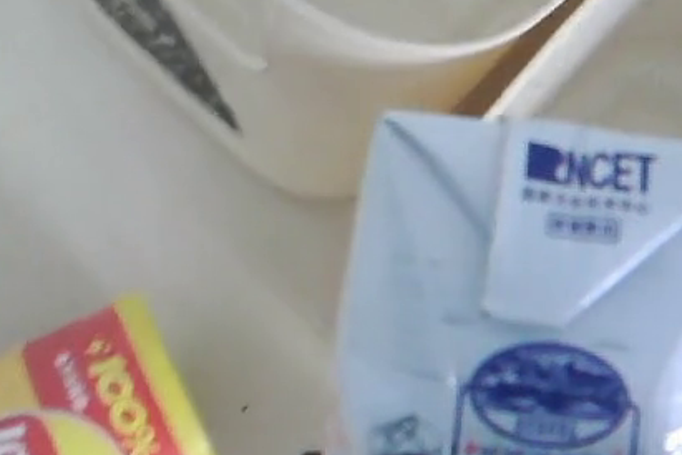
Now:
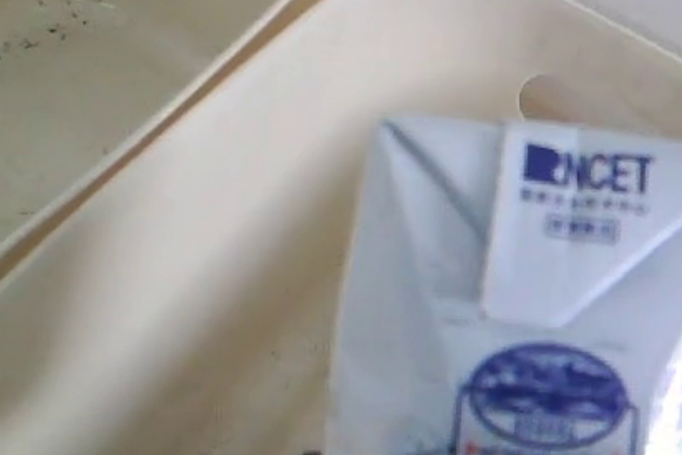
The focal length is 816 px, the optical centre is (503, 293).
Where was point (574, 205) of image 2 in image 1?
moved
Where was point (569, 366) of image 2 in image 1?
moved
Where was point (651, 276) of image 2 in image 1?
moved
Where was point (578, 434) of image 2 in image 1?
moved
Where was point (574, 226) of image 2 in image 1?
moved
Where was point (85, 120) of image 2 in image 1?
out of view
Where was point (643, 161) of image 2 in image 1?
moved
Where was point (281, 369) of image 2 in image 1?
hidden
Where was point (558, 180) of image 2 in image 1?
moved
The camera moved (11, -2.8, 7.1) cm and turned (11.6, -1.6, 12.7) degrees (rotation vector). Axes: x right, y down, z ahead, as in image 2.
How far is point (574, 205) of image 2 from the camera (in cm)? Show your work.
In image 1: it moved, so can't triangulate
Estimated depth ≈ 8.3 cm
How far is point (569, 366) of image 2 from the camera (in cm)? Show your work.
In image 1: it moved, so can't triangulate
Estimated depth ≈ 8.2 cm
